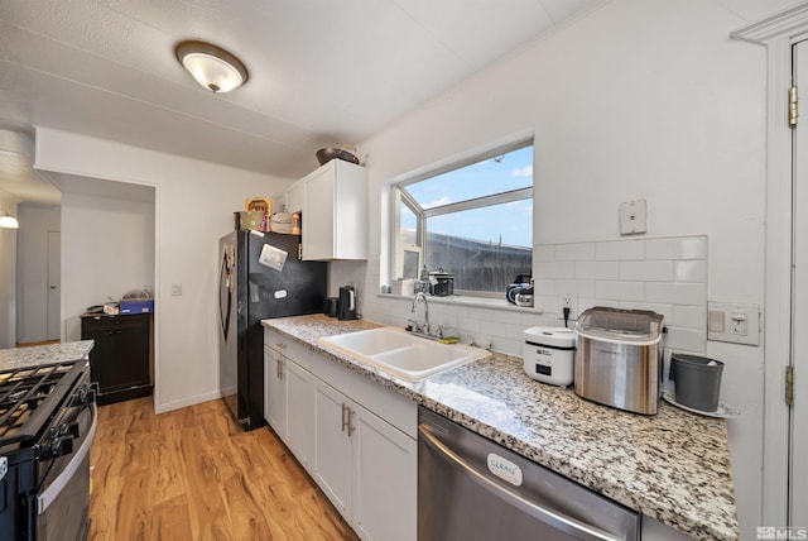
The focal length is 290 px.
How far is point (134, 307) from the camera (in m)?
2.922
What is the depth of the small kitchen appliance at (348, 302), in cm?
239.3
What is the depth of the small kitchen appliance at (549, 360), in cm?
104.9
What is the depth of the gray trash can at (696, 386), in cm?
86.0
